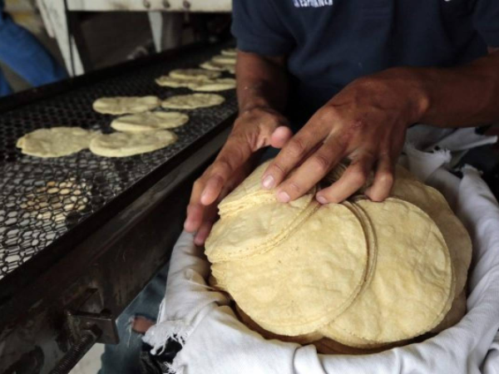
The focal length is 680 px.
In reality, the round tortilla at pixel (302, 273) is 14 centimeters wide.
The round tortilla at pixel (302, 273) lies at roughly 65 centimeters from the camera.
